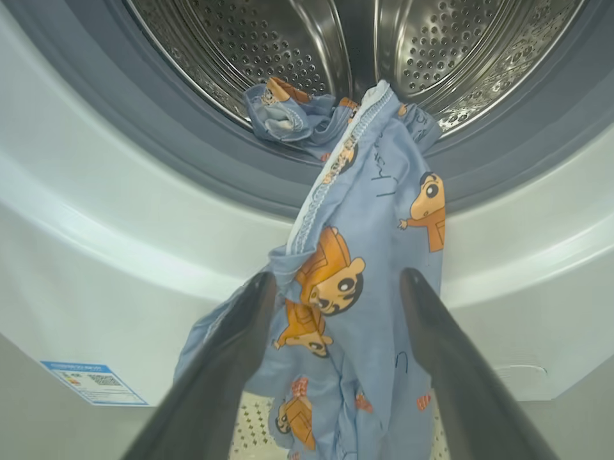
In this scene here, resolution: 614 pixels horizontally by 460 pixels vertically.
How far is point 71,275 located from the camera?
211 millimetres

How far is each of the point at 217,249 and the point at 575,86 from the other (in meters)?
0.222

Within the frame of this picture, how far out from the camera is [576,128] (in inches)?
5.47

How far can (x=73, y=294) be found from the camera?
0.225m

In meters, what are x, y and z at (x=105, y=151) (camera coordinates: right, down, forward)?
(-0.100, -0.039, 0.165)

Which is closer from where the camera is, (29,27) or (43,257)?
(29,27)

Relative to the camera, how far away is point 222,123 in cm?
19.9

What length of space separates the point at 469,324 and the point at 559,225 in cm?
9.8

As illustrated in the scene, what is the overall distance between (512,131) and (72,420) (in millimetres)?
519

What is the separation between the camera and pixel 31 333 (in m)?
0.270

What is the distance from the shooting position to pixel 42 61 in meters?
0.140

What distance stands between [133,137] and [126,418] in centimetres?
36.0

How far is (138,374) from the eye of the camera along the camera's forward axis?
0.306 meters

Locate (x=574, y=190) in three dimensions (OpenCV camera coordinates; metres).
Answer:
(0.157, -0.023, 0.164)

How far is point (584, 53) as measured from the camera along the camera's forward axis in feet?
0.454

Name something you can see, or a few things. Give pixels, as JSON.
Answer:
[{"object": "drum", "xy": [449, 51]}]

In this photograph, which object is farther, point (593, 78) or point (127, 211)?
point (127, 211)
